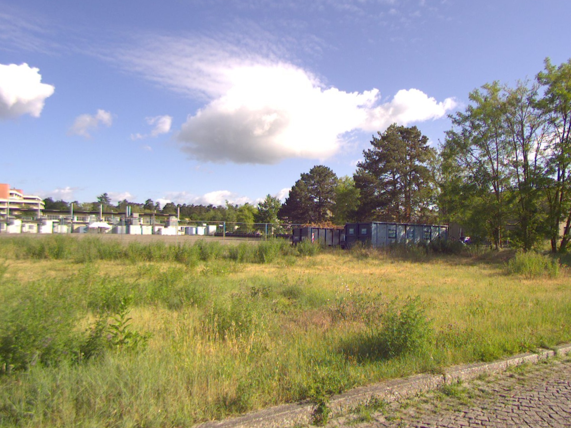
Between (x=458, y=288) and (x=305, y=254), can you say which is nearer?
(x=458, y=288)

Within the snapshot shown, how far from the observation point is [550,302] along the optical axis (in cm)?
653

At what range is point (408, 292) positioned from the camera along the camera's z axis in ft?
29.6

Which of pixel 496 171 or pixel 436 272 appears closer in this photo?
pixel 436 272

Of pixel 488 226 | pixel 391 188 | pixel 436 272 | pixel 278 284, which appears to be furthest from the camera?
pixel 391 188

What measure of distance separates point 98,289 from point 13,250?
41.1 ft

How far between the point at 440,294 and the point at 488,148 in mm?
19687

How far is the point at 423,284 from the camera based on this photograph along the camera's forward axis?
33.0 feet

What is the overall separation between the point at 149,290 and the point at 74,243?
11.5m

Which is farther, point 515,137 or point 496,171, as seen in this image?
point 496,171

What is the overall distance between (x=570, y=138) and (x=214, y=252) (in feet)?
58.1

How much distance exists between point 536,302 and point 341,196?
70.1 metres

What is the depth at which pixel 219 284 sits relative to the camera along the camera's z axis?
29.1 ft

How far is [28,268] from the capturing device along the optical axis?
12.5 metres

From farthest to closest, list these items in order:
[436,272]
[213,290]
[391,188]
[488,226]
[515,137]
[391,188] > [488,226] > [515,137] > [436,272] > [213,290]

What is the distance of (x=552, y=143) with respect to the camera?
68.7 ft

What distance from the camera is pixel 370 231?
21948 mm

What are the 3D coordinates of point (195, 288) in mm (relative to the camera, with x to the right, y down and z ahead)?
(-1645, 1325, 7338)

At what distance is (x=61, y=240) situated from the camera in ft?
50.7

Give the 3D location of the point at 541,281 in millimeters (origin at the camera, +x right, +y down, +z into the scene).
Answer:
(7069, 1791, 10331)

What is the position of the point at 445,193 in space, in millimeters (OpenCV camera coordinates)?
(9696, -1200, 23188)

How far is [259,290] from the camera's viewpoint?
9.15m

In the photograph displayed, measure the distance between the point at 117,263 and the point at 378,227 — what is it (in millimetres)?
13902
